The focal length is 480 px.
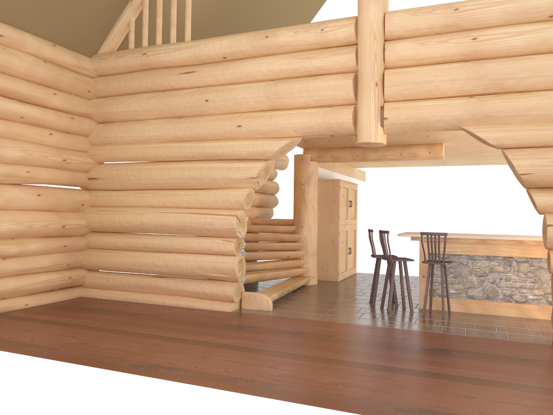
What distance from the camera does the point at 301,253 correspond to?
10577mm

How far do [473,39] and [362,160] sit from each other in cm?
419

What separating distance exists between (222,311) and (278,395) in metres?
3.60

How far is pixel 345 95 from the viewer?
23.0 feet

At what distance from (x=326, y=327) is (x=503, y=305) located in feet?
10.1

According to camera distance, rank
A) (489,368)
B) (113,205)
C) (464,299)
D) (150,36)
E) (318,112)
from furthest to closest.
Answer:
1. (150,36)
2. (113,205)
3. (464,299)
4. (318,112)
5. (489,368)

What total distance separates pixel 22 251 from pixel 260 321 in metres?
3.96

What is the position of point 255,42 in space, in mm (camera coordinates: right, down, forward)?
(-337, -2609, 7572)

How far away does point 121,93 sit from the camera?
8.73 metres

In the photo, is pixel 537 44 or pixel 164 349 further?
pixel 537 44

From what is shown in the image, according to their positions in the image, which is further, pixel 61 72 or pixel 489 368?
pixel 61 72

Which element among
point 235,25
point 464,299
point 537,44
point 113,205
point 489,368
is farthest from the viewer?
point 235,25

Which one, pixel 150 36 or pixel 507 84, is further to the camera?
pixel 150 36

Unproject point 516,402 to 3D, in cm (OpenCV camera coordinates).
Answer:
(203, 165, 407)

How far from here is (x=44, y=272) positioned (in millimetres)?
8095

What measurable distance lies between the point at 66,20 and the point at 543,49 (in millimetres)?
7262

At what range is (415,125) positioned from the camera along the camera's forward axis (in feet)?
21.8

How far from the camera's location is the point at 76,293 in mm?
8644

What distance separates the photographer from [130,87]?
28.1 feet

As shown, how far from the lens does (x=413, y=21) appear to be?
665 cm

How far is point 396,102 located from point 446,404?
13.8ft

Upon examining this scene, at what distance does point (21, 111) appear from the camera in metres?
7.39

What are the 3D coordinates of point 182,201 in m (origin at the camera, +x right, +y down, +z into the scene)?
(-1.60, -0.10, 8.13)
